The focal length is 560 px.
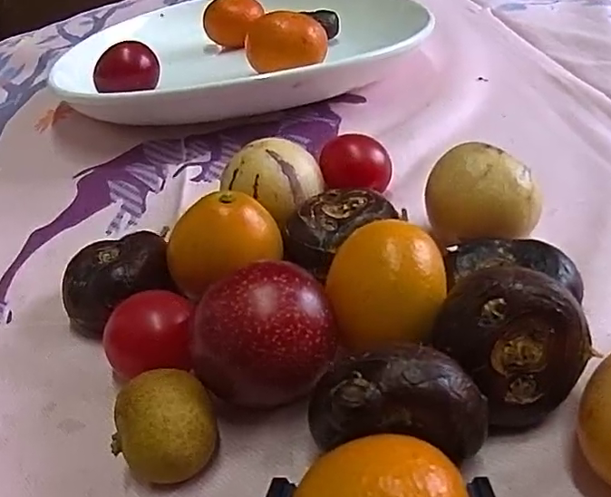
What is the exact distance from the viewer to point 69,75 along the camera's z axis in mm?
339

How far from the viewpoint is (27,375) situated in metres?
0.171

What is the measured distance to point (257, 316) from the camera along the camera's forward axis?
13.5 cm

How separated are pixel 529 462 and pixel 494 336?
1.34 inches

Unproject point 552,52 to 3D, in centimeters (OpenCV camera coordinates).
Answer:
(17.8, -15.6, 37.5)

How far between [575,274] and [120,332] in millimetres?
135

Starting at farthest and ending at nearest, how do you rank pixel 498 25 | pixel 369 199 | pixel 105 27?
pixel 105 27, pixel 498 25, pixel 369 199

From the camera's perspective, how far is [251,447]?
0.139 meters

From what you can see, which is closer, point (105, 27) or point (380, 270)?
point (380, 270)

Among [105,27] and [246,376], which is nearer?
[246,376]

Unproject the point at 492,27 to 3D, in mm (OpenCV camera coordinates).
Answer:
(151, -195, 434)

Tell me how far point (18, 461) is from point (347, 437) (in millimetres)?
103

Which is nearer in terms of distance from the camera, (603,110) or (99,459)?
(99,459)

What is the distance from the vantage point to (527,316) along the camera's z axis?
0.410 feet

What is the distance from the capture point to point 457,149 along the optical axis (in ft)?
0.618

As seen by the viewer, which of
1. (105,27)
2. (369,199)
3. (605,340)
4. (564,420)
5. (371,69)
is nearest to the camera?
(564,420)

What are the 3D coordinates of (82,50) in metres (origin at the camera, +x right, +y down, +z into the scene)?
(-0.166, -0.152, 0.375)

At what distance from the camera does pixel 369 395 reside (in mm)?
113

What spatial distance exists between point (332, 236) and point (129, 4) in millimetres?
599

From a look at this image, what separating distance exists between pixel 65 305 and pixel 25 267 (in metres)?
0.061

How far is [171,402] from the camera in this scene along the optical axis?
0.129 meters

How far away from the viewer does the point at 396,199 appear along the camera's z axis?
0.743 feet

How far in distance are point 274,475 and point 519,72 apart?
0.315 m
